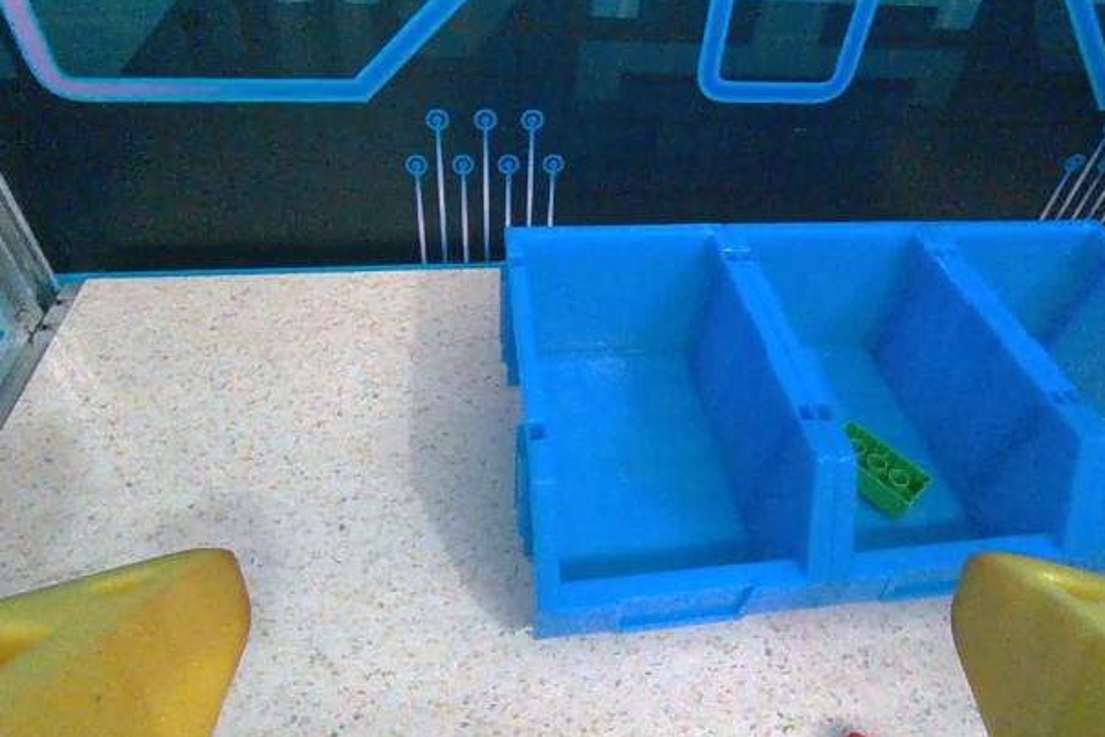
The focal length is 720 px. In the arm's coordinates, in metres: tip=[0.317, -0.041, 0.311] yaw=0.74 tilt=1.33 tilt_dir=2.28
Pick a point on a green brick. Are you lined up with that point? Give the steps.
Green brick: pixel (893, 481)
Where the gripper would land if lowered vertically: below the picture
Offset right in the picture ≈ 0.219 m
Offset up in the picture ≈ 0.234 m
Picture right, in the arm's axes = (cos(yaw), sin(yaw)) = (cos(0.74), sin(0.74)) = (0.738, 0.674)
Picture up, in the arm's axes = (-sin(yaw), cos(yaw)) = (-0.674, 0.738)
Move = offset right * picture right + offset up * picture up = 0.219 * (0.738, 0.674) + 0.234 * (-0.674, 0.738) = (0.004, 0.320) m
Goal = tip + move = (0.317, -0.041) + (0.004, 0.320) = (0.321, 0.279) m
Length of the move = sqrt(0.004^2 + 0.320^2) = 0.320 m
Lined up (within 0.02 m)? 0.320 >= 0.02, so no
